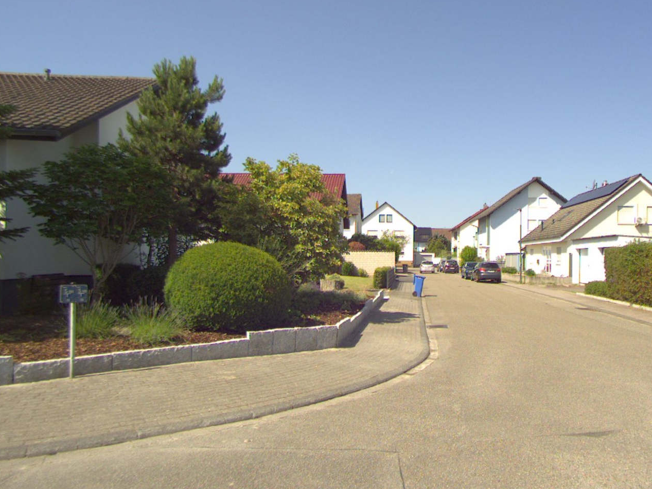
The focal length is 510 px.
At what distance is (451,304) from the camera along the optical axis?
1658cm

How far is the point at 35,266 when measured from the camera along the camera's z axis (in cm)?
1265

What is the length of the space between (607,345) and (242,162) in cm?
893

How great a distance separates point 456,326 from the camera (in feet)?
38.4

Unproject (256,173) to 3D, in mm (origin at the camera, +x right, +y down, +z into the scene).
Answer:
(-1691, -1668, 12531)

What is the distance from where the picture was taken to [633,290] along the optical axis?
55.4ft

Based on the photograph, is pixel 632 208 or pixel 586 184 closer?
pixel 632 208

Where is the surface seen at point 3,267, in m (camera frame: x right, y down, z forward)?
(-6.91, 0.48, 11.45)

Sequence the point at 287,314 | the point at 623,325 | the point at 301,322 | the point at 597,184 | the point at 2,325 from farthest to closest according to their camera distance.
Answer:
the point at 597,184 → the point at 623,325 → the point at 287,314 → the point at 301,322 → the point at 2,325

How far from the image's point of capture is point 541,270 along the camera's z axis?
40286 millimetres

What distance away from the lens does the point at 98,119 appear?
1454 cm

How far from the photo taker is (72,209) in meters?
9.82

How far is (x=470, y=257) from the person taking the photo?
68.1 metres

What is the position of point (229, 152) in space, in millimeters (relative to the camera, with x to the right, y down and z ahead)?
(-2471, -2295, 13352)

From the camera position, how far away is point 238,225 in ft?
41.3

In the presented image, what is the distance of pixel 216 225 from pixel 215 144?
2.09m

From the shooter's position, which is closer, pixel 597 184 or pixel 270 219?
pixel 270 219

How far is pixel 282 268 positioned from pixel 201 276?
2981 millimetres

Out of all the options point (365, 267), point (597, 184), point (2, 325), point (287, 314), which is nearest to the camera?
point (2, 325)

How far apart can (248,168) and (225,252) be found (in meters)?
4.73

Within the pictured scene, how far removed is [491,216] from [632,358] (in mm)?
57612

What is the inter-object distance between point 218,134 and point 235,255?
6.33 meters

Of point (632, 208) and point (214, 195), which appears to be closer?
point (214, 195)
